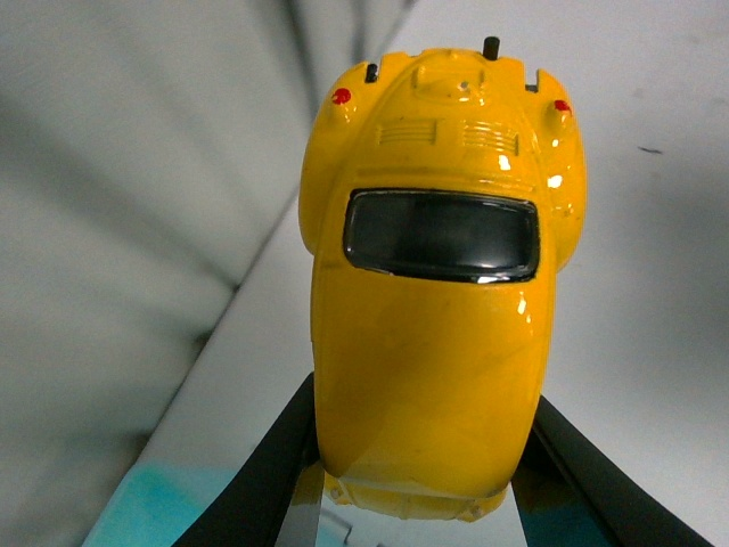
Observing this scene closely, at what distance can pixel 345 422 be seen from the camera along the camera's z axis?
7.1 centimetres

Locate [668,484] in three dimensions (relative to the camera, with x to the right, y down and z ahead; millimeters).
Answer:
(183, 123, 270)

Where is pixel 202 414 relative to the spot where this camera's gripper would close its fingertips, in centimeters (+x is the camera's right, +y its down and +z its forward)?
(-13.0, 7.9, 23.6)

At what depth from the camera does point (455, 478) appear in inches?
2.78

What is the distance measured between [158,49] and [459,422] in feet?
0.648

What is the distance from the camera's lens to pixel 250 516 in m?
0.061

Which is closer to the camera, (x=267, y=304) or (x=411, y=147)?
(x=411, y=147)

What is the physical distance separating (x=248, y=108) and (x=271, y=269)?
0.137 metres

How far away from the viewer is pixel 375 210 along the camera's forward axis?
0.217 ft

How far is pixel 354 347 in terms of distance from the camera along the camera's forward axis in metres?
0.067

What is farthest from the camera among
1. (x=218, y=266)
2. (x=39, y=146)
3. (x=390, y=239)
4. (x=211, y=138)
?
(x=218, y=266)

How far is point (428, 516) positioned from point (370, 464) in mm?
20

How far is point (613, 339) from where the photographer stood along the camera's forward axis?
303 mm

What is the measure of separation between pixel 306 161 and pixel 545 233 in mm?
39

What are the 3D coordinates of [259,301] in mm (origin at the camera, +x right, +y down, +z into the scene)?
(-83, 17, 359)

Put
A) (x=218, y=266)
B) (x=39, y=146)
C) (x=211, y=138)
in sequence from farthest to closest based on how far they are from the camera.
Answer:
1. (x=218, y=266)
2. (x=211, y=138)
3. (x=39, y=146)

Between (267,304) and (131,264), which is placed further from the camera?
(267,304)

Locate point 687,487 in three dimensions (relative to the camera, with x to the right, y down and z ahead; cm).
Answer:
(19.3, 12.3, 26.8)

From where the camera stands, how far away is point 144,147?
0.209 metres

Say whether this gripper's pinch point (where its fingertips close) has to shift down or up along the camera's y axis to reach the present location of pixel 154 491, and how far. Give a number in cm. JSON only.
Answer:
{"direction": "down", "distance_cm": 8.7}

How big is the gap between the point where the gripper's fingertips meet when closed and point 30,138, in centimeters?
16.8

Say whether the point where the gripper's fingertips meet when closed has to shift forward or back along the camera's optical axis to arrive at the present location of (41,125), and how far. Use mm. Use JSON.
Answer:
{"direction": "forward", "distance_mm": 67}

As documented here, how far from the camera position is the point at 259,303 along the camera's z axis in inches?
14.12

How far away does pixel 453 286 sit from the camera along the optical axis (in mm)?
62

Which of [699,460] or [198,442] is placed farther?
[198,442]

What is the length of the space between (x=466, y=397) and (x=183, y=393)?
12.88 inches
